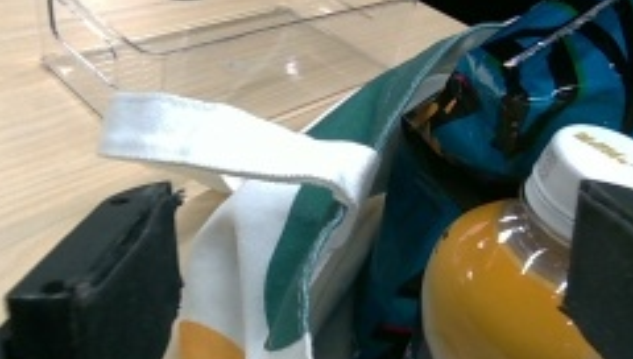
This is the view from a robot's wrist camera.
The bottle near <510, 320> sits 14 centimeters from the camera.
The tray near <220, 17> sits 53 centimeters from the camera.
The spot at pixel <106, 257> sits 7 centimeters from the camera.
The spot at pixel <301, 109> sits 43 centimeters from the camera.
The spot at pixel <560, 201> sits 13 centimeters from the camera.
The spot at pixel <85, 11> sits 35 centimeters from the camera.
